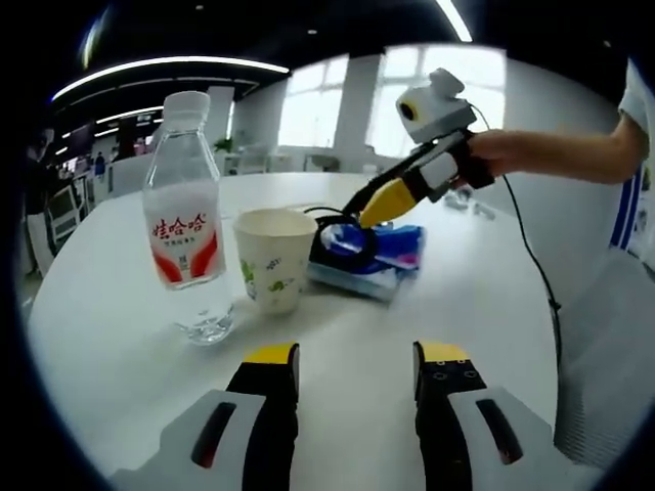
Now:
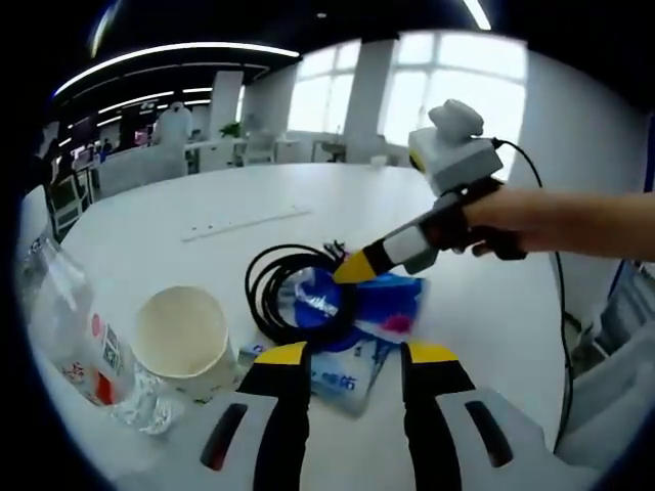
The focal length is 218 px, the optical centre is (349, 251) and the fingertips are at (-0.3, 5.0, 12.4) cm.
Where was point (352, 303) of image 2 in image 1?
[372, 244]
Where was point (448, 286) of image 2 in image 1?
[441, 250]
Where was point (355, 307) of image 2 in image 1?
[376, 246]
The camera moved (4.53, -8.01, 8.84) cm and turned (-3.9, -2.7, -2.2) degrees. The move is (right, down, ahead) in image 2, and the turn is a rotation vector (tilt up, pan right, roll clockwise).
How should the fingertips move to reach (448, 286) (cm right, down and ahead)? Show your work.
Same point in image 1: (441, 250)
Lens distortion: too large to triangulate
Depth by eye ≈ 30.4 cm
Right of the camera ≈ 15.1 cm
Down from the camera ≈ 5.3 cm
From the fingertips = (right, down, depth) - fingertips = (15.1, 5.3, 30.4) - (-0.3, 5.0, 12.4) = (15.4, 0.3, 18.0) cm
If I closed now, would that point be between the fingertips? no
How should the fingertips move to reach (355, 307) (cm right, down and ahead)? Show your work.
Same point in image 1: (376, 246)
Lens distortion: small
Corrected for the turn = (376, 246) rotated by (3.9, 2.7, 2.2) degrees = (387, 232)
Shift in y = 232 - 307 = -75 px
Pixels from centre = 232 - 251 = -19 px
Depth = (focal length × move down - pixels from centre × move ahead) / shift = (218 × (-8.01) - (-19) × 8.84) / (-75) = (-1746.18 - (-167.96)) / (-75) = -1578.22 / (-75) = 21.0 cm
Right of the camera = (x - centre x) × depth / focal length = (355 - 349) × 21.0 / 218 = 0.6 cm
Down from the camera = (y - centre y) × depth / focal length = (307 - 251) × 21.0 / 218 = 5.4 cm
From the fingertips = (right, down, depth) - fingertips = (0.6, 5.4, 21.0) - (-0.3, 5.0, 12.4) = (0.9, 0.4, 8.6) cm
If I closed now, would that point be between the fingertips? no
